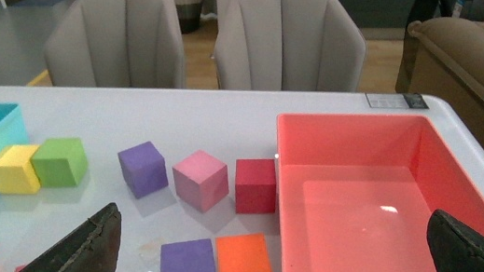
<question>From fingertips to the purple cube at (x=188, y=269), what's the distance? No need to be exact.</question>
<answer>My estimate: 0.34 metres.</answer>
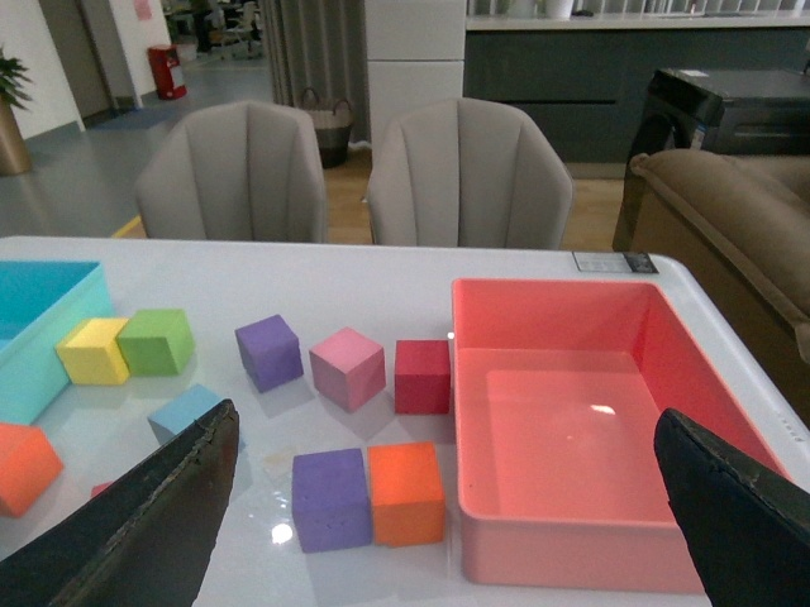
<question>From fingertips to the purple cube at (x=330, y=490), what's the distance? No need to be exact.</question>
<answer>My estimate: 0.34 metres.</answer>
